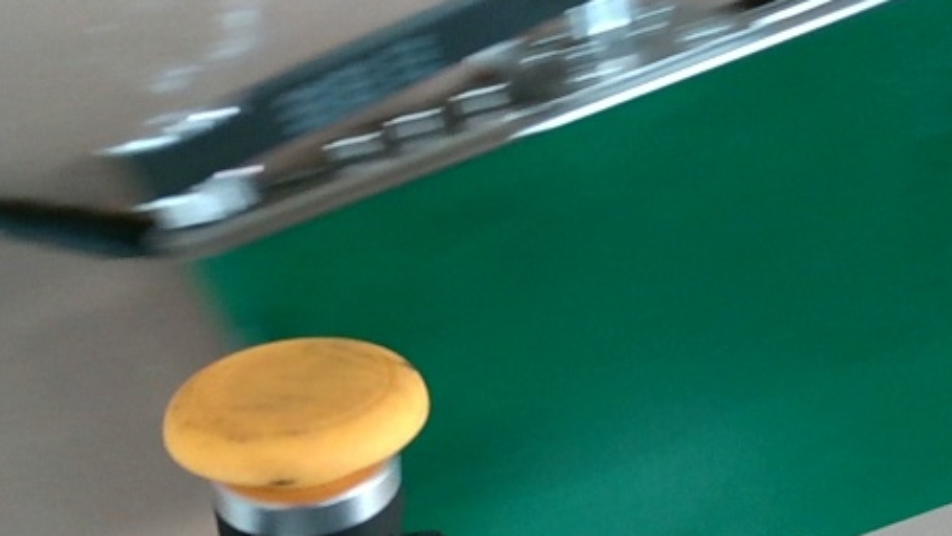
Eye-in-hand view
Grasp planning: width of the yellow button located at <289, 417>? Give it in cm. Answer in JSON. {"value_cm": 3.6}
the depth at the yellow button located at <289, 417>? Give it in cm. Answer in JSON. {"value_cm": 11.1}
